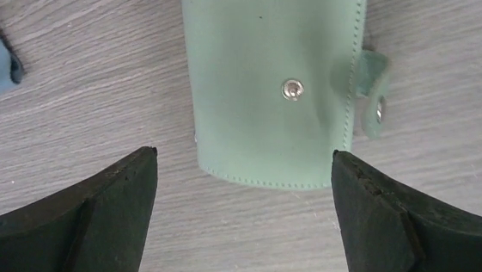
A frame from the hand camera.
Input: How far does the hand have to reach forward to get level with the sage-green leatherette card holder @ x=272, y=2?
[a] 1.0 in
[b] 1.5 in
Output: b
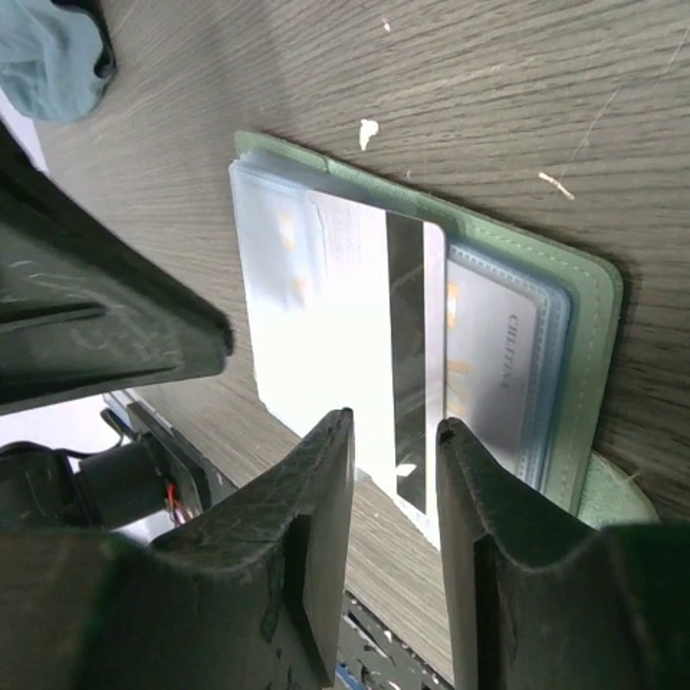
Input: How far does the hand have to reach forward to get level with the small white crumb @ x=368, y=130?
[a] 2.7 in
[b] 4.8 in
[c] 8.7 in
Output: a
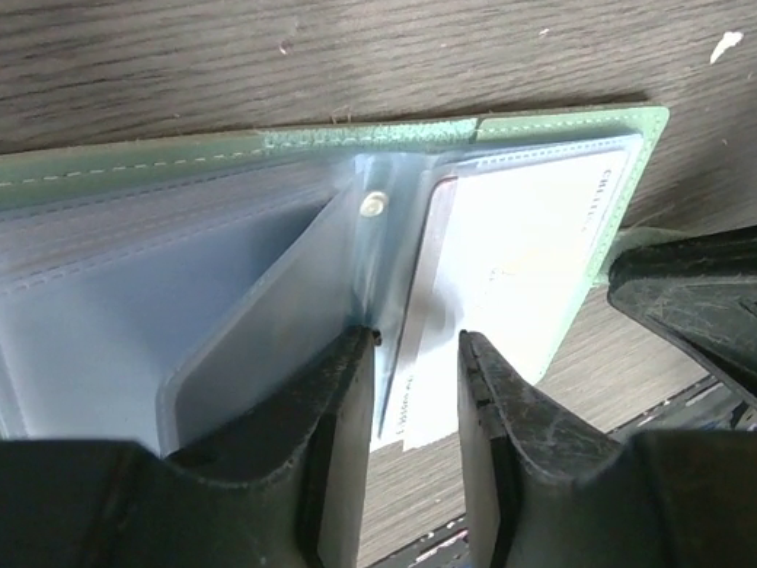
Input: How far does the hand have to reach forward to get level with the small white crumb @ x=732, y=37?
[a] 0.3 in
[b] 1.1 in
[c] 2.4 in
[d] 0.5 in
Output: c
